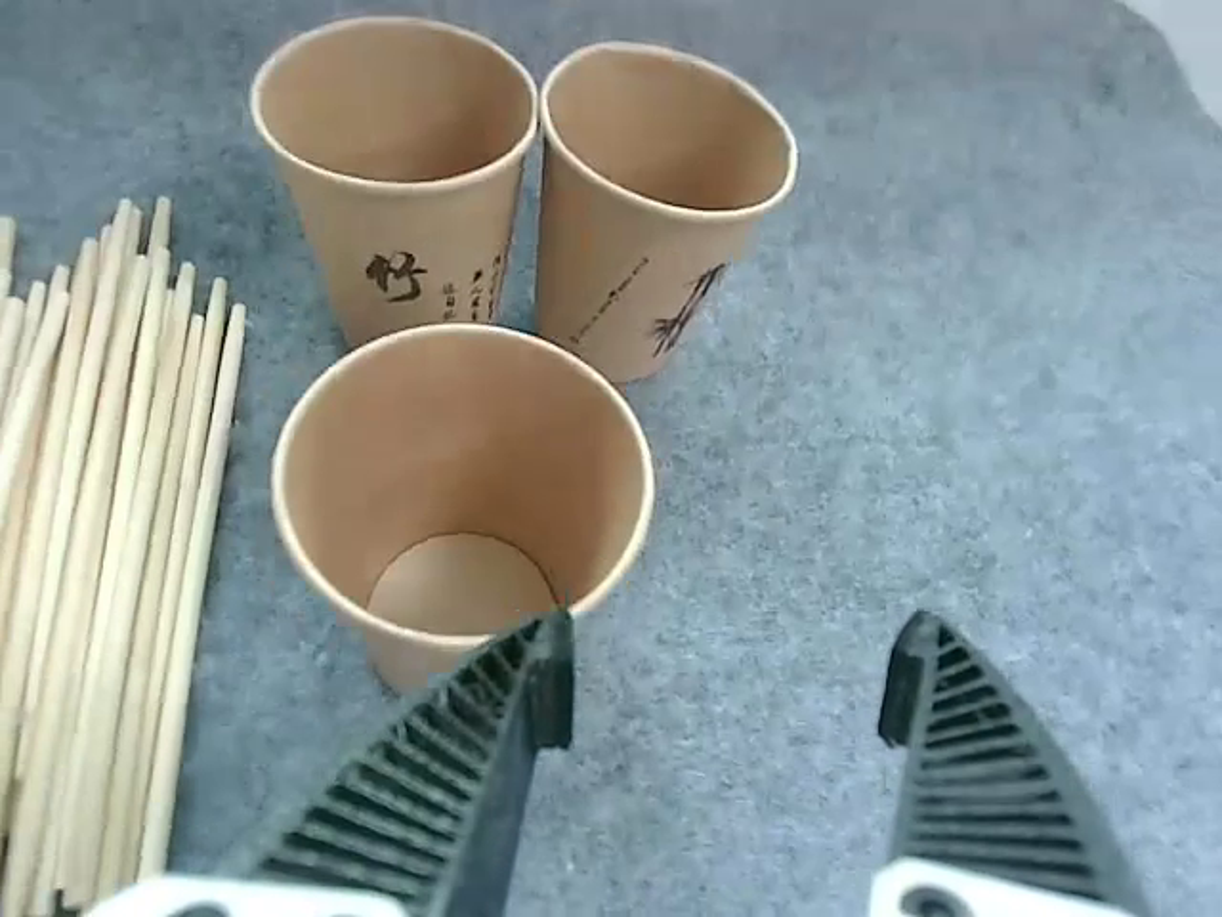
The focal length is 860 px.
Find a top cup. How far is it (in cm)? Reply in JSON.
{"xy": [669, 153], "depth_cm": 28.5}
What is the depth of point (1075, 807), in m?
0.084
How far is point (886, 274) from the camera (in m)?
0.352
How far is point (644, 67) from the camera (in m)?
0.265
